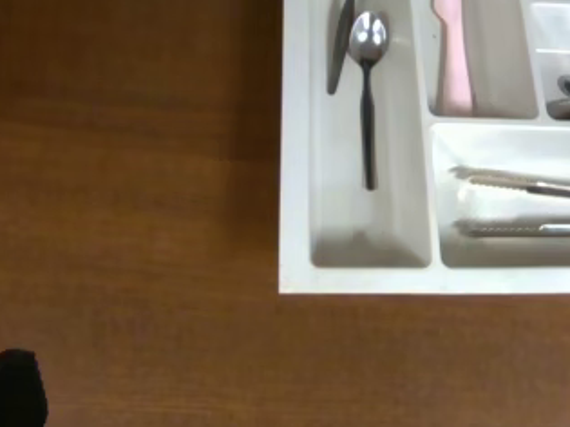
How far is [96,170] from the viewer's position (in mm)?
410

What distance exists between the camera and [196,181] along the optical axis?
1.343ft

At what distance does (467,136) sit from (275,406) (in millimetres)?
211

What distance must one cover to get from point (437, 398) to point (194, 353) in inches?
6.03

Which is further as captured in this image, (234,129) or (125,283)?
(234,129)

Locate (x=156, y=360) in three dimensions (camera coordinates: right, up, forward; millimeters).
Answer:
(-78, -90, 373)

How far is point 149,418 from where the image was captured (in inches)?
14.27

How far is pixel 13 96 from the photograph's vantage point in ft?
1.398

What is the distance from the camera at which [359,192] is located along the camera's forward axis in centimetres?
40.5

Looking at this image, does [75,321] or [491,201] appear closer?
[75,321]

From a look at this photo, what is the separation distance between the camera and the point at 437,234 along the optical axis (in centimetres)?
34.8

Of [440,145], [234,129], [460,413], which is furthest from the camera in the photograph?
[234,129]

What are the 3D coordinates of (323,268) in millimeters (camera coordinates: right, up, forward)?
(22, -31, 338)

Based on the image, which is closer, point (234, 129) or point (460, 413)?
point (460, 413)

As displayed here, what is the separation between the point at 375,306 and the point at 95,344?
0.580 ft

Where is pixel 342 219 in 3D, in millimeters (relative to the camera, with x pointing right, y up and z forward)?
(40, -4, 399)

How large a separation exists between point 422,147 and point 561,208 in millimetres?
121

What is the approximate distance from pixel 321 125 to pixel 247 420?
0.201m

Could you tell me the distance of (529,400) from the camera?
369 millimetres

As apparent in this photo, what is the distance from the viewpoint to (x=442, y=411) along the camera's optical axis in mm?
367

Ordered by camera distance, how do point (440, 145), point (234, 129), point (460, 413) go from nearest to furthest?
point (460, 413)
point (440, 145)
point (234, 129)

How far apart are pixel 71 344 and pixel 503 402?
271 mm

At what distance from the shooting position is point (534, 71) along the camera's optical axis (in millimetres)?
390
